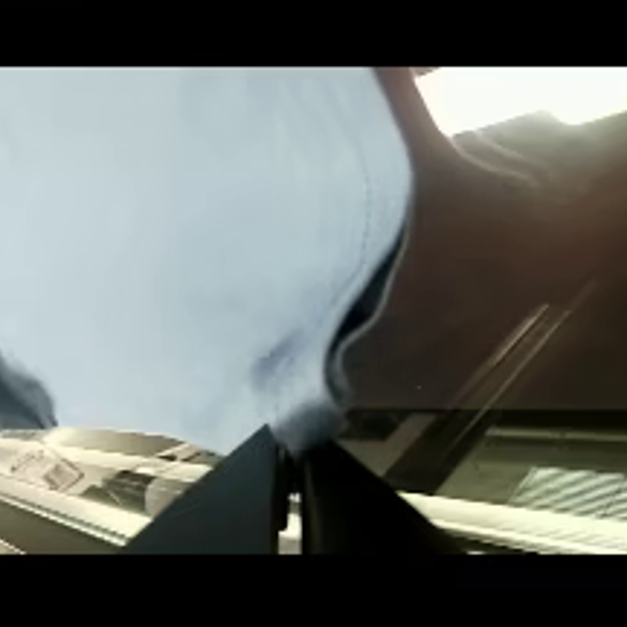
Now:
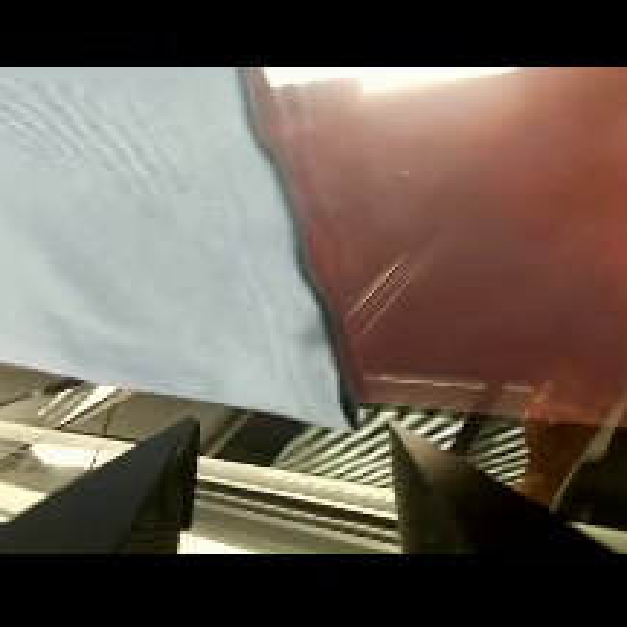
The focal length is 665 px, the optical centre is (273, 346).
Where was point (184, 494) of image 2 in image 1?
on the gripper
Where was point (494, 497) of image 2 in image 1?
on the gripper
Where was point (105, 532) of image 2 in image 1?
on the gripper
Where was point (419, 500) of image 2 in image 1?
on the gripper
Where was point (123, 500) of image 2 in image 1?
on the gripper
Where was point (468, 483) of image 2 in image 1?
on the gripper
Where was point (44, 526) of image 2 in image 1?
on the gripper
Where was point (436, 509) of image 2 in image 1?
on the gripper
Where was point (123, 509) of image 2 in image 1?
on the gripper
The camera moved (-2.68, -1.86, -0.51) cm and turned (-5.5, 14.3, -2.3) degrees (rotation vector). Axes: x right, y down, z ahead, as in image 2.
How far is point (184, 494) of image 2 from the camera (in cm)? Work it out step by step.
Same point in image 1: it moves with the camera, so can't triangulate
Depth ≈ 15.4 cm
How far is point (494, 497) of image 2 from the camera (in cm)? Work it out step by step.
Same point in image 1: it moves with the camera, so can't triangulate
Depth ≈ 11.7 cm
